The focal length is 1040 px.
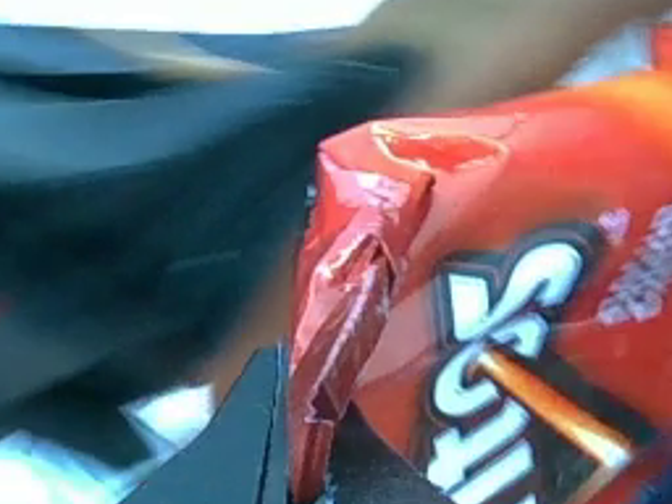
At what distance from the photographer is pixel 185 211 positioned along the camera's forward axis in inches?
7.01

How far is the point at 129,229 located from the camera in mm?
171

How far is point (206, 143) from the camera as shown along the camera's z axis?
0.176m

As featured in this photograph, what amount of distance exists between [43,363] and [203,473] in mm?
78

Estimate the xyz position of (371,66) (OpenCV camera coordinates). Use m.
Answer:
(0.007, -0.037, 0.205)

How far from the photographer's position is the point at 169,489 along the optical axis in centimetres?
9.1

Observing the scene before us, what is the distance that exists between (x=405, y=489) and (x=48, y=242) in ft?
0.296

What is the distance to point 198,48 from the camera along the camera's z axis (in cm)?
19.1

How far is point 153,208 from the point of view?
0.173 metres

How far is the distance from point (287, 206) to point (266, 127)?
19 mm

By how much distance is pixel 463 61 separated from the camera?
21.5cm

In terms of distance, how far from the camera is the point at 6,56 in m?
0.167

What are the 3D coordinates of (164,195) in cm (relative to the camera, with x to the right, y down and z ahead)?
(-2.9, -1.0, 17.3)

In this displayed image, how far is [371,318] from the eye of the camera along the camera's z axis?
113 millimetres

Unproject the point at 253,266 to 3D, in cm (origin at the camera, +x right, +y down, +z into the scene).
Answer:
(-1.6, 0.3, 19.7)
